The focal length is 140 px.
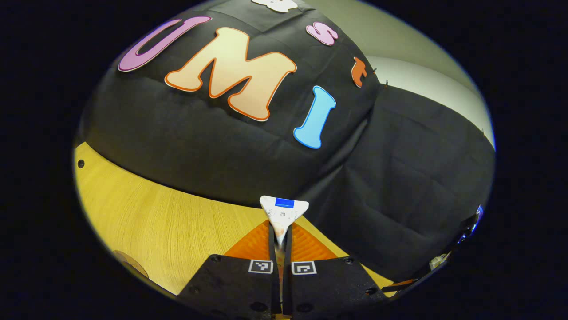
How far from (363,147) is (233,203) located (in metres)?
0.798

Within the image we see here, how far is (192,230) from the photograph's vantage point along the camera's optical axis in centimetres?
25.5

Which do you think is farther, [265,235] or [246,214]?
[246,214]

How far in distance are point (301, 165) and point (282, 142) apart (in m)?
0.170

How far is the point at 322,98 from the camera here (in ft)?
1.705

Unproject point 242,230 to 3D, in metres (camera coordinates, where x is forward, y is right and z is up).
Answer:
(0.364, -0.124, -0.229)

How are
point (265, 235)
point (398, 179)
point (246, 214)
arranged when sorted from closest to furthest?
point (265, 235)
point (246, 214)
point (398, 179)

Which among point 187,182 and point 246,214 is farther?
point 246,214

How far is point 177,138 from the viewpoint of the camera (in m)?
0.306

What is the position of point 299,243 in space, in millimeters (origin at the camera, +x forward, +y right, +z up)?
(93, 12, -71)

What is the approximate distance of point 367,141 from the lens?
0.785 metres

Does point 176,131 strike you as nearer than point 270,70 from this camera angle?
Yes

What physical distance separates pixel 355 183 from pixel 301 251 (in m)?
0.787

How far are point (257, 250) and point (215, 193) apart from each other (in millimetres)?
410

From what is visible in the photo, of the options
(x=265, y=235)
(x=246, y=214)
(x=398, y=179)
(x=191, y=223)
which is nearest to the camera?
(x=265, y=235)

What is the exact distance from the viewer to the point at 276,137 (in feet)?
1.567

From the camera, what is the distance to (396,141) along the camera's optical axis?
0.686 metres

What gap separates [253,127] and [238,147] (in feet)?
0.275

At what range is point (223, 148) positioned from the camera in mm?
394

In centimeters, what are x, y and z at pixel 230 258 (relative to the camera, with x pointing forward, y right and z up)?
(6.3, -3.3, -6.6)

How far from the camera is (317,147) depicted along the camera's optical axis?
622 millimetres

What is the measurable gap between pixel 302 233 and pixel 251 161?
37.7 cm

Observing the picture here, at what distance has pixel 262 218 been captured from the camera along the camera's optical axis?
1.562 ft
